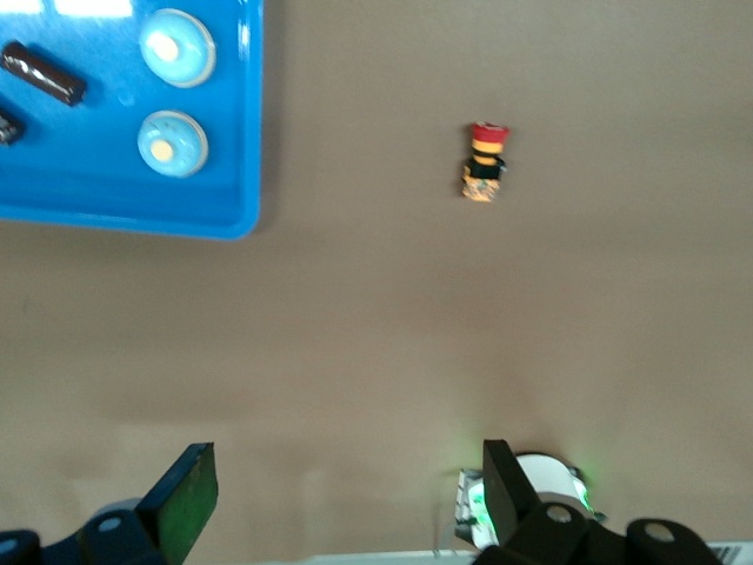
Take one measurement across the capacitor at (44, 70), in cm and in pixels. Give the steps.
Physical span ≈ 2.8 cm
Edge pixels: (35, 86), (50, 61)
Span in pixels = √((50 - 35)² + (86 - 61)²) = 29 px
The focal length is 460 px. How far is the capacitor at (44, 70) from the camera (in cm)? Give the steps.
Depth = focal length · physical span / span in pixels = 460 · 2.8 / 29 = 44.4 cm
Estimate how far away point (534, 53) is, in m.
0.456
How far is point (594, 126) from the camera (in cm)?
49.1
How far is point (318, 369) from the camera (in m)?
0.617
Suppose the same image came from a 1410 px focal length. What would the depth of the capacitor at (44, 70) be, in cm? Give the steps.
Depth = focal length · physical span / span in pixels = 1410 · 2.8 / 29 = 136.1 cm
